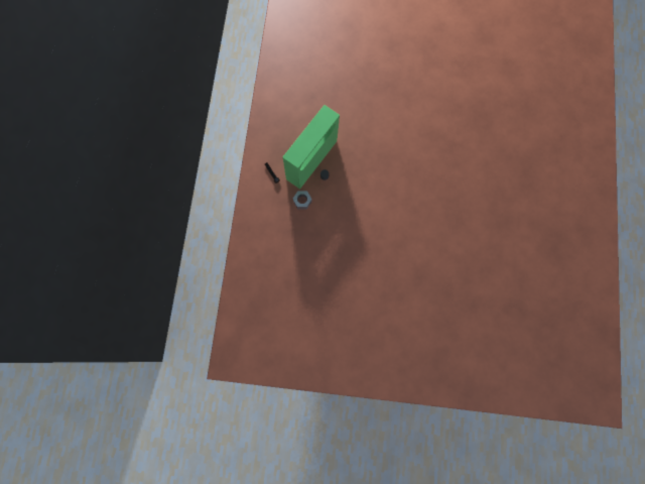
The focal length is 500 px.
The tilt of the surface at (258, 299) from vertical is 90 deg.
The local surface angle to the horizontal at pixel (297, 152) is 0 deg.
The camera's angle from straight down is 13 deg.
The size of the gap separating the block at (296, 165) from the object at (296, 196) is 1 cm.
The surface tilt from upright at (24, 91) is 0 deg.
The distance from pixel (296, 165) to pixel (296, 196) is 10 cm.
